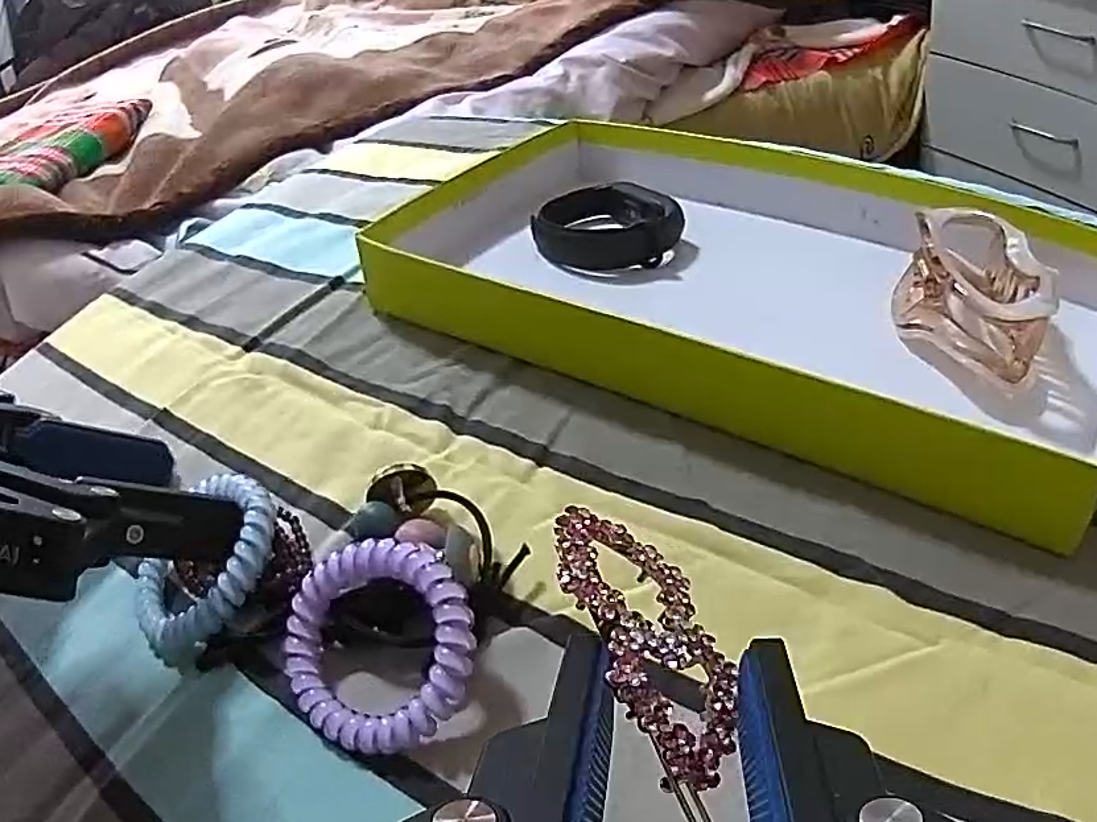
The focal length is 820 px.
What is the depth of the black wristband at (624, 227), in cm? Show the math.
Physical span ~ 6.2 cm
Endpoints: (532, 227), (683, 227)
Span in the image = 683 - 532 = 151 px
Distance = focal length * physical span / span in the image = 820 * 6.2 / 151 = 33.7 cm
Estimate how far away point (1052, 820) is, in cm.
15.1
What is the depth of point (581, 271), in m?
0.324
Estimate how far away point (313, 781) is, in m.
0.165
